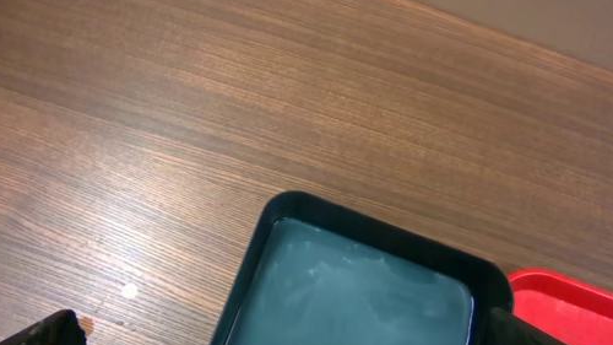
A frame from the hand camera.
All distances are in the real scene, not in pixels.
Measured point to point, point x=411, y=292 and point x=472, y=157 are one hundred forty-two millimetres apart.
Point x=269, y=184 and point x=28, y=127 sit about two hundred eleven millimetres from each other.
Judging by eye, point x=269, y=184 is three hundred thirty-five millimetres from the camera.
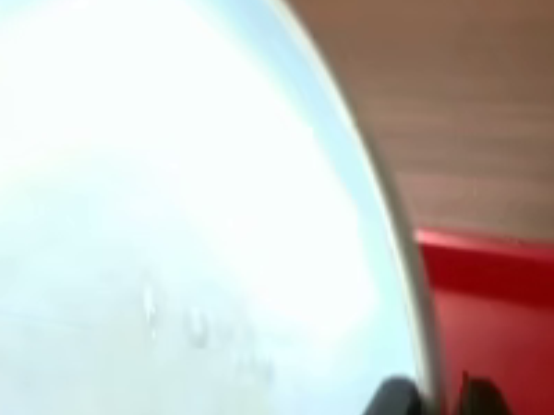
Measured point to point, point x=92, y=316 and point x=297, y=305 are thirty-seven millimetres apart.
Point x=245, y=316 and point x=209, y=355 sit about eight millimetres from each other.
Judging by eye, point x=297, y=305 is one hundred eighteen millimetres from the camera.
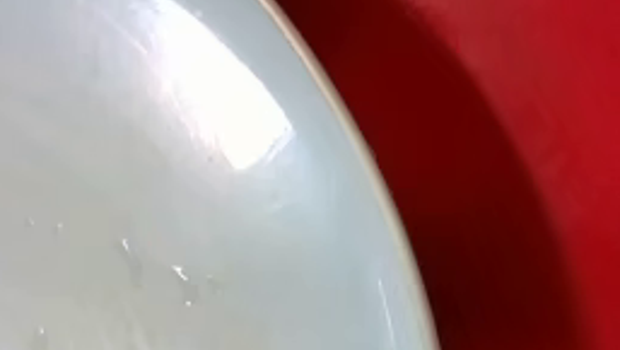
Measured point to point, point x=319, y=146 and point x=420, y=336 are twenty-nine millimetres apart.
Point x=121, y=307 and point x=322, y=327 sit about thirty-four millimetres from each other.
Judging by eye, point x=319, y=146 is one hundred eight millimetres from the camera.
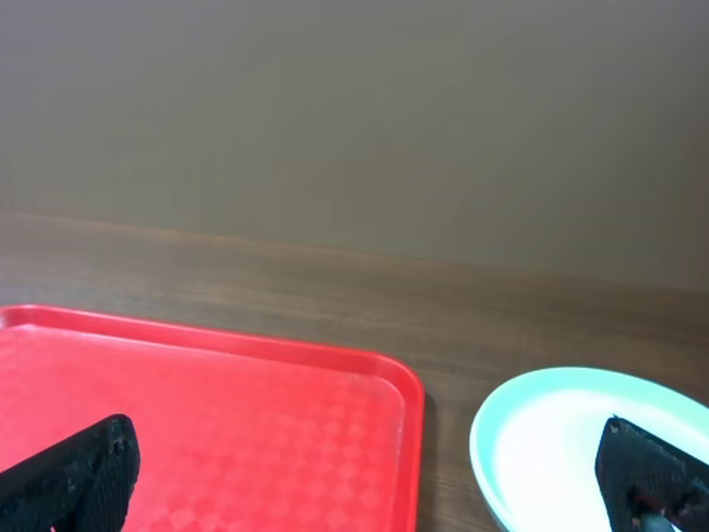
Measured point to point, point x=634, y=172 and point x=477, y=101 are two hundred one millimetres apart.
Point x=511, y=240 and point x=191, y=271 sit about three hundred ninety-seven millimetres from each other.
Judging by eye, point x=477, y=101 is five hundred forty-six millimetres from the camera.
